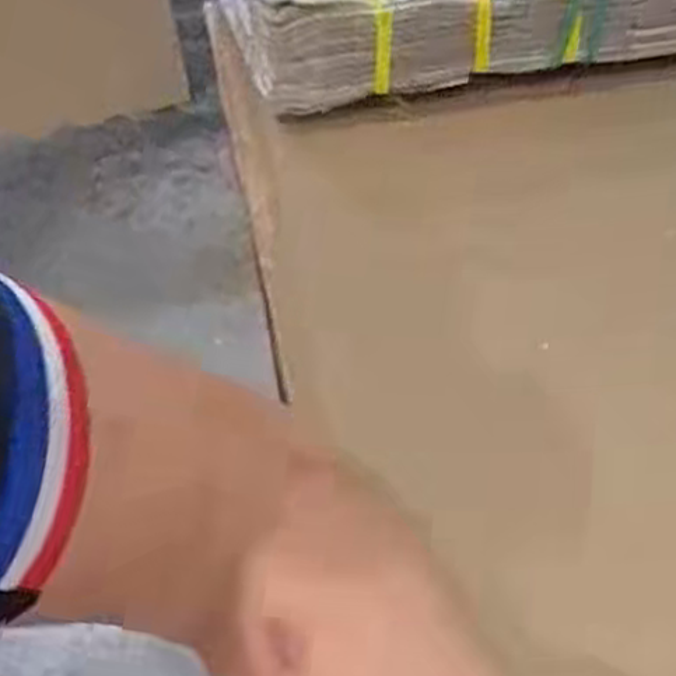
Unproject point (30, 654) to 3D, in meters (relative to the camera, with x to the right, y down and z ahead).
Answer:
(-0.408, 0.420, 1.418)

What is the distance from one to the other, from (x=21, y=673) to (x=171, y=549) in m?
1.262

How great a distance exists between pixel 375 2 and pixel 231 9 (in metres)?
0.372

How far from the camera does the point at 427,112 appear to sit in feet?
3.102

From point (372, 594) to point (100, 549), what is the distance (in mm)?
71

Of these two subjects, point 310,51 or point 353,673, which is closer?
point 353,673

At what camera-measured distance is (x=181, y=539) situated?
0.888 ft

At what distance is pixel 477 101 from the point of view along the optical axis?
91.8cm

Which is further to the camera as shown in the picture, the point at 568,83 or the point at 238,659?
the point at 568,83

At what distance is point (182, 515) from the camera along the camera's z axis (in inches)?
10.67

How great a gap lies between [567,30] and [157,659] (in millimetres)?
923

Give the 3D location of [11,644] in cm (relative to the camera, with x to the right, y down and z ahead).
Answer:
(-43.5, 40.9, 142.9)

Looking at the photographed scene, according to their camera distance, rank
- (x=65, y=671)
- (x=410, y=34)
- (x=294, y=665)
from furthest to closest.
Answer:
(x=65, y=671) → (x=410, y=34) → (x=294, y=665)

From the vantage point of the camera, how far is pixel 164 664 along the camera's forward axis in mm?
1340

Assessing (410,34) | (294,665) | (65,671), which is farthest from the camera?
(65,671)

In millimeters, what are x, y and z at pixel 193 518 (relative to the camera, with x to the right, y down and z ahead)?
(-37, 46, 271)

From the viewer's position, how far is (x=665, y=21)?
881 millimetres

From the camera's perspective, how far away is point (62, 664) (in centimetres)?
139.8

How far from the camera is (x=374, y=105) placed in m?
0.944

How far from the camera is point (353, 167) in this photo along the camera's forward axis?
1.049 m

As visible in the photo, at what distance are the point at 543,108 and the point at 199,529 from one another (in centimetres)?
73.1

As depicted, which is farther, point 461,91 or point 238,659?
point 461,91

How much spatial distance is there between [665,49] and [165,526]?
2.594 ft
